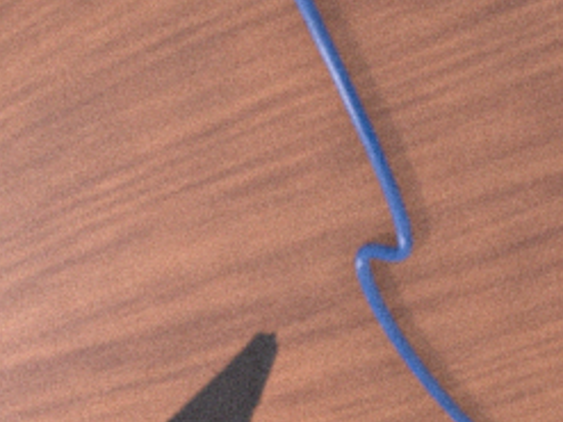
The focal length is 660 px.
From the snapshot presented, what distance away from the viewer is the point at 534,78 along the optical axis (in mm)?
243

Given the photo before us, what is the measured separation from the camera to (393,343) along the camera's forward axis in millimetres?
292

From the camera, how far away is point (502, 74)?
24.5 cm

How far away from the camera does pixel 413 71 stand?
0.826 feet
